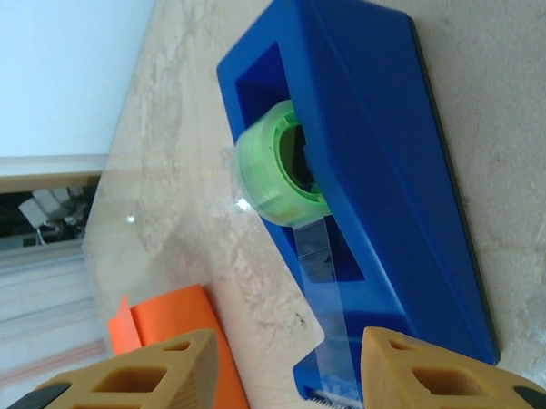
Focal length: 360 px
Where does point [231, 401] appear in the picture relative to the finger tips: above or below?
Below.
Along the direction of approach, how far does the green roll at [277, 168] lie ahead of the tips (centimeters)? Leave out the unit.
4.2
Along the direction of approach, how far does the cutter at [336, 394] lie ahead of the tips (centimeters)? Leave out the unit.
1.3
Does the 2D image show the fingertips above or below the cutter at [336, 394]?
Above.
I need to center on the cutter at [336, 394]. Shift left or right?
right
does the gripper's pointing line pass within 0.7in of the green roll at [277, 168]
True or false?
False.
